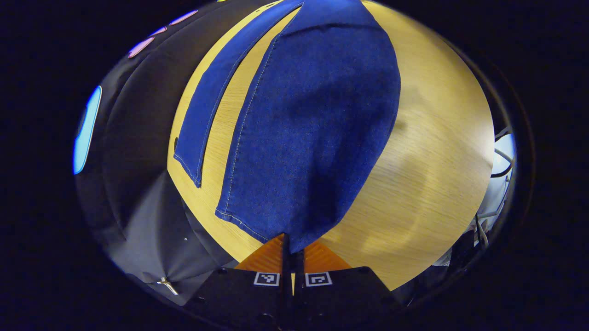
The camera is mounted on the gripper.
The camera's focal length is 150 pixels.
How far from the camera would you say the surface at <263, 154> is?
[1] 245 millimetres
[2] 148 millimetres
2

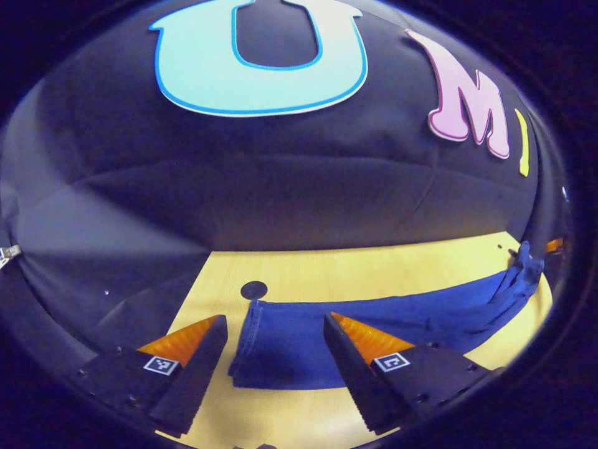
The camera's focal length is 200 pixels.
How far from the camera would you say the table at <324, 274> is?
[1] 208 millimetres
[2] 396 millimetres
2

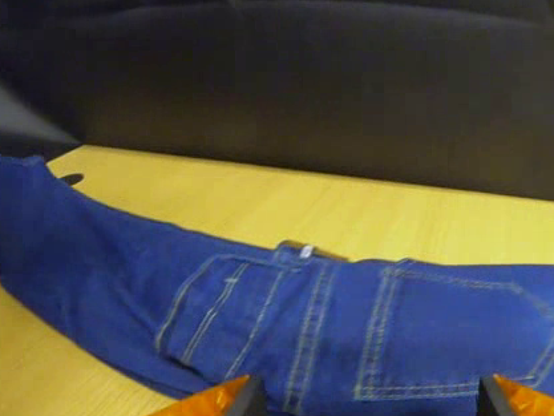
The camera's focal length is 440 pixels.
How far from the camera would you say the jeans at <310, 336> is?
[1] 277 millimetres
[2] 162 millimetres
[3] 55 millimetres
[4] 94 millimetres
1

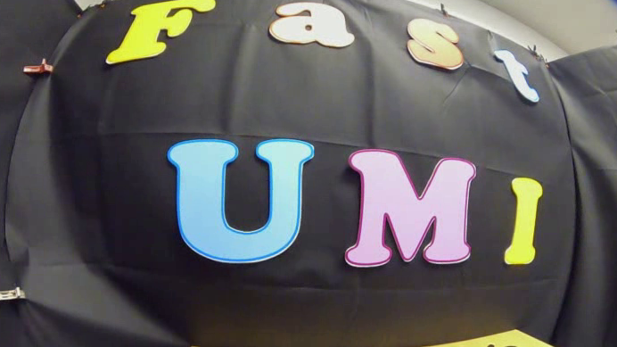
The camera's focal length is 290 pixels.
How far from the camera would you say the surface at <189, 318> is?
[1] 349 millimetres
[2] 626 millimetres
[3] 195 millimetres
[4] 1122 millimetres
2

